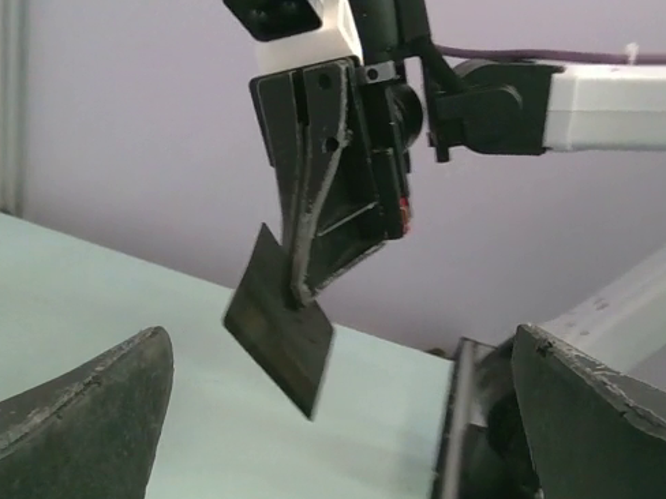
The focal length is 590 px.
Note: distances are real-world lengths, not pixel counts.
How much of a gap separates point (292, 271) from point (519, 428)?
0.283m

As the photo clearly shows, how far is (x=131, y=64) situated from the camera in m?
0.819

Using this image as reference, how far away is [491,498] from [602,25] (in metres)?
0.524

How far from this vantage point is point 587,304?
467 mm

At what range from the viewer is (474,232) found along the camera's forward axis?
0.776 m

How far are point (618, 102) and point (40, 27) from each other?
2.568 feet

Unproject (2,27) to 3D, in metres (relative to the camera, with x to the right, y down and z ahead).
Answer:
(-0.455, -0.304, 0.823)

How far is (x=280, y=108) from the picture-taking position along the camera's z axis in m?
0.305

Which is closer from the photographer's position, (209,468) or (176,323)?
(209,468)

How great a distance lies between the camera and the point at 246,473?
0.489m

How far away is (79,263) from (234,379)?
0.974ft

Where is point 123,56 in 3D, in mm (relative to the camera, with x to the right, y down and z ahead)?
(-287, -264, 818)

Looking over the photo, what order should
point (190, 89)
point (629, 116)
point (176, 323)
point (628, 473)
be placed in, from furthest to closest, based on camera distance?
1. point (190, 89)
2. point (176, 323)
3. point (629, 116)
4. point (628, 473)

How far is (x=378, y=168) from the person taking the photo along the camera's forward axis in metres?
0.313

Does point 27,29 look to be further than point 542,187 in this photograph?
Yes

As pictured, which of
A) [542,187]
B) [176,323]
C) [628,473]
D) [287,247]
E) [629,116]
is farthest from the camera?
[542,187]

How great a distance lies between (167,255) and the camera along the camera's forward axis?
35.48 inches

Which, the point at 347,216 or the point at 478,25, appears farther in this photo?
the point at 478,25

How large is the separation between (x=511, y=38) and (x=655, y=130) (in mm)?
360

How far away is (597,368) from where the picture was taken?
4.26 inches

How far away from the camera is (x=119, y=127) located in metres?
0.853

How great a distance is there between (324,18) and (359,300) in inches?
22.65

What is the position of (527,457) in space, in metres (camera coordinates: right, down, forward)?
(0.157, 0.168, 0.461)
